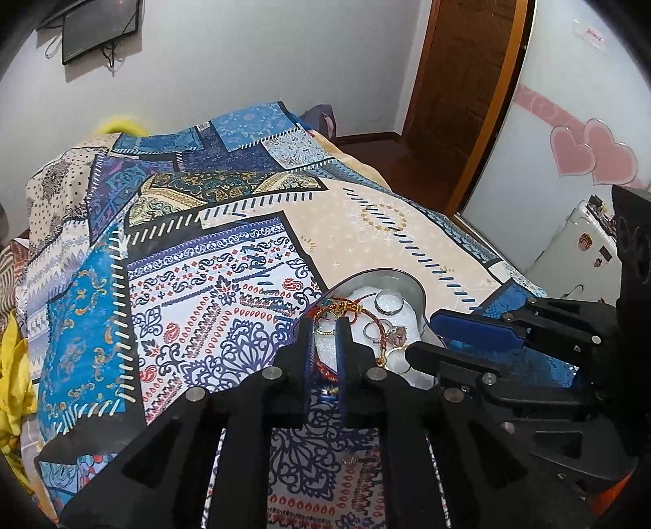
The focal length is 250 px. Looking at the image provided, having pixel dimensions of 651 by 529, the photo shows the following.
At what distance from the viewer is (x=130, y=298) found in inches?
6.62

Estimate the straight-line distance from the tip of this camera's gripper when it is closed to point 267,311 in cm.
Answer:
7.3

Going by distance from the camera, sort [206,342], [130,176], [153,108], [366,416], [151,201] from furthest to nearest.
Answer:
[153,108] → [130,176] → [151,201] → [206,342] → [366,416]

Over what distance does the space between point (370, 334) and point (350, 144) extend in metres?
1.903

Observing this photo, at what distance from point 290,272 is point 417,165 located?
74.43 inches

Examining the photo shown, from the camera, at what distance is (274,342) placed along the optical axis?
172mm

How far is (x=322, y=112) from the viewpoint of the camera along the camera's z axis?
3.974 ft

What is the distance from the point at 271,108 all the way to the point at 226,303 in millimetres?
619

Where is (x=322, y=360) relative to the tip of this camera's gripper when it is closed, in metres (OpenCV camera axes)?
(-0.002, 0.025, 0.013)

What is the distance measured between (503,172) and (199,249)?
1179 millimetres

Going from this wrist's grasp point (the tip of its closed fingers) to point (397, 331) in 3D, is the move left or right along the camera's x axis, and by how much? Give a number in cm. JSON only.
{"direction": "right", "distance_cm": 4.8}

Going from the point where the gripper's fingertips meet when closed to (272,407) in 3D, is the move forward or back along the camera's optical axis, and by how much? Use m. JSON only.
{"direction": "back", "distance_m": 0.062}

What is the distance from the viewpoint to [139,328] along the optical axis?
156 millimetres

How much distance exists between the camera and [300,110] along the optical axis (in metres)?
1.352

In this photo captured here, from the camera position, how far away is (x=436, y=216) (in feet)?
1.015

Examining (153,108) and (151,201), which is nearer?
(151,201)

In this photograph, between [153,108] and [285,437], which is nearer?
[285,437]

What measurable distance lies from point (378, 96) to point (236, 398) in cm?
204.2

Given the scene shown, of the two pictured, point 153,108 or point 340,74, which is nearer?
point 153,108

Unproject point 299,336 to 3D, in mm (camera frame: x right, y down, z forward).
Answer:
(-12, 32, 104)

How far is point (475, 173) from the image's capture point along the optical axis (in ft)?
3.160

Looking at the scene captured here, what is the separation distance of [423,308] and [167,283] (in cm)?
20.7

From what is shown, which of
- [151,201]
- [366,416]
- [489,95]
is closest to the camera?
[366,416]

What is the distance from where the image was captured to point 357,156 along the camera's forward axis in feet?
5.524

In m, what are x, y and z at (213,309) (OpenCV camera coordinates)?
(-0.089, 0.038, 0.181)

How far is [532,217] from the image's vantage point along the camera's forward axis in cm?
81.1

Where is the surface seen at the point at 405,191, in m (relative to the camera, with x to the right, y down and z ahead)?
(0.500, -0.445, 1.485)
